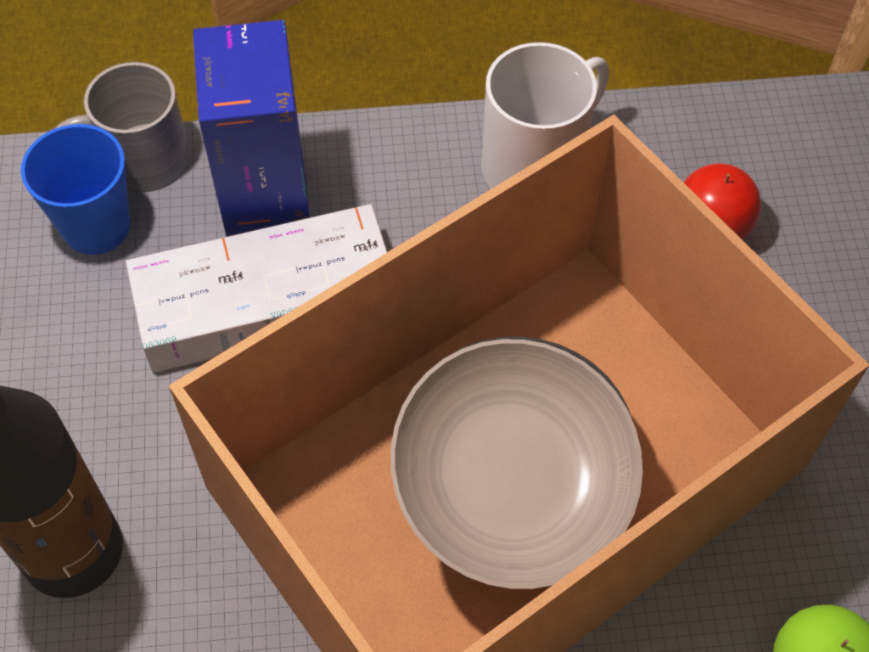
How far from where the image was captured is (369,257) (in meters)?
1.061

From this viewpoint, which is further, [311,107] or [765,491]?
[311,107]

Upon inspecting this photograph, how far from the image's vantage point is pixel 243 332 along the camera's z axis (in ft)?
3.410

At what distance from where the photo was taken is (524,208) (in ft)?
3.206

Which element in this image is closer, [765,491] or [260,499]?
[260,499]

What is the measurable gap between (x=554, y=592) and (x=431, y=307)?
28.5 cm

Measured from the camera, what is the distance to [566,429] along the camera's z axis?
95.2 cm

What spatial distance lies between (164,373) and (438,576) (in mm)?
277

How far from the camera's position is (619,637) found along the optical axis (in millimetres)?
949

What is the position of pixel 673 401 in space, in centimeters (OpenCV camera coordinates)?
(18.9, 6.0, 104.1)

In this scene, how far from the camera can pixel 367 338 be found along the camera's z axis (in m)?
0.973

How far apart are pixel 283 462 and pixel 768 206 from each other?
47.2cm

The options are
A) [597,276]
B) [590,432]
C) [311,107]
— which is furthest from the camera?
[311,107]

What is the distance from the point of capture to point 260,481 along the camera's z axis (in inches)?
39.56

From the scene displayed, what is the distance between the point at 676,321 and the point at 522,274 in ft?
0.422

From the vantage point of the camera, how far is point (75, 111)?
6.488ft

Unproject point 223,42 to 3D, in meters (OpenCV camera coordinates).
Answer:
(-0.161, -0.216, 1.006)
